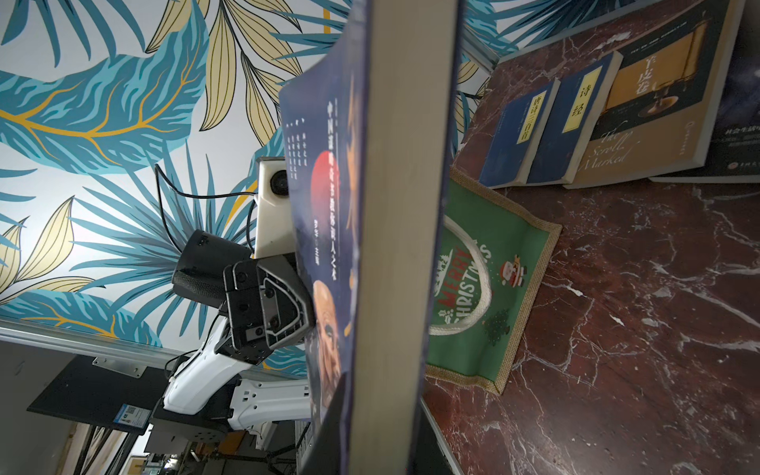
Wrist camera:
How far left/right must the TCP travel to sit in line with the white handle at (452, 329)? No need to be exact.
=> 98 mm to the right
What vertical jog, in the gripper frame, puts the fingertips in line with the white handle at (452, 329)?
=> 162 mm down
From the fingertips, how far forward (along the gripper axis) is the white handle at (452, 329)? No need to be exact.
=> 189 mm
